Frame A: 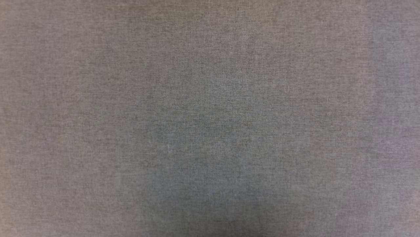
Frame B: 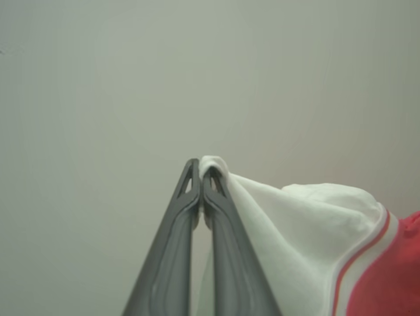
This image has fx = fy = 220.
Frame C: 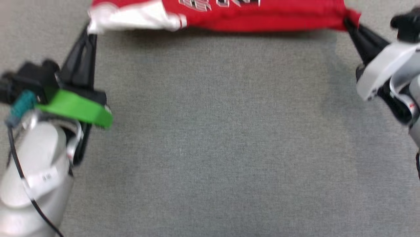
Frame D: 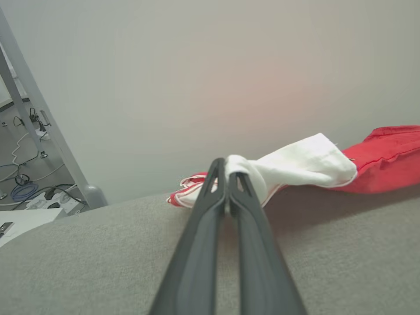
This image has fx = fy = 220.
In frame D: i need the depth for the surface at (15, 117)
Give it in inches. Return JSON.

{"estimate_in": 81.0}

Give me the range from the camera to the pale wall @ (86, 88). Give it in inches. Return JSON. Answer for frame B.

{"estimate_in": 12.8}

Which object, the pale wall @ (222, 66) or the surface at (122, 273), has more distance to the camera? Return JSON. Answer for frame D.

{"estimate": "pale wall @ (222, 66)"}

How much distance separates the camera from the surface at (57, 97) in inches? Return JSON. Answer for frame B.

{"estimate_in": 12.6}

